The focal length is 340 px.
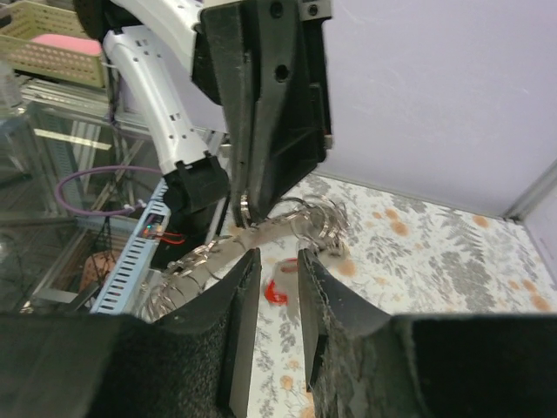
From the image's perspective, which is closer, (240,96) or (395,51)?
(240,96)

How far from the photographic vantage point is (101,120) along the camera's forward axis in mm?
763

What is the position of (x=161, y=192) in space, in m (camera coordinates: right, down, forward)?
(-0.225, -0.039, 0.638)

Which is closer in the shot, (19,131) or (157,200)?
(157,200)

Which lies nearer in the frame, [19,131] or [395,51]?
[395,51]

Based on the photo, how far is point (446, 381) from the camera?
0.099 ft

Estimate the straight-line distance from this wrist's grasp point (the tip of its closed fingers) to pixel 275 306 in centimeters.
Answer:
39.9

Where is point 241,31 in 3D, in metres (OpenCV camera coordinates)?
(-0.022, -0.098, 0.183)

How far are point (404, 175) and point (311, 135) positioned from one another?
0.690 meters

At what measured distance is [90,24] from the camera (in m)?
0.437

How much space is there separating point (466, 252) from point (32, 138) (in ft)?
3.122

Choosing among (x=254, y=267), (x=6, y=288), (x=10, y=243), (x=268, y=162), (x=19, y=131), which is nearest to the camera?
(x=254, y=267)

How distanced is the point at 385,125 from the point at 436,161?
163 mm

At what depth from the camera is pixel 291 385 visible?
17.92 inches

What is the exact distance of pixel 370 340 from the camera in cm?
4.0

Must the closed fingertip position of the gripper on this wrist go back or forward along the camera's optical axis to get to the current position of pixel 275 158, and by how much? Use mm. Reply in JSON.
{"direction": "forward", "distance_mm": 41}

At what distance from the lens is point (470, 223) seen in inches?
30.99

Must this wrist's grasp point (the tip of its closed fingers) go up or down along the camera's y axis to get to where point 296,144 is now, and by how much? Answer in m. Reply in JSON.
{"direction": "up", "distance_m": 0.061}

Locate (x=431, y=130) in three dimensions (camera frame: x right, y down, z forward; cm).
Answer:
(33.0, -18.3, 74.8)

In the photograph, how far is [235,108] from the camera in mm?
182

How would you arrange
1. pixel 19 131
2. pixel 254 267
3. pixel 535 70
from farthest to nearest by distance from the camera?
1. pixel 19 131
2. pixel 535 70
3. pixel 254 267

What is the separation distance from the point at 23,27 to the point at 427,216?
1.114 meters

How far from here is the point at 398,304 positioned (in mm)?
584

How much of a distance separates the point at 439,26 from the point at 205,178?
1.638ft

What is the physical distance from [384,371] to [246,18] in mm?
196

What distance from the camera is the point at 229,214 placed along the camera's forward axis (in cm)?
63.8

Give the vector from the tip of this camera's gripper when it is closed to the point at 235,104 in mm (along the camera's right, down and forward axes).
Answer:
(-24, -77, 34)
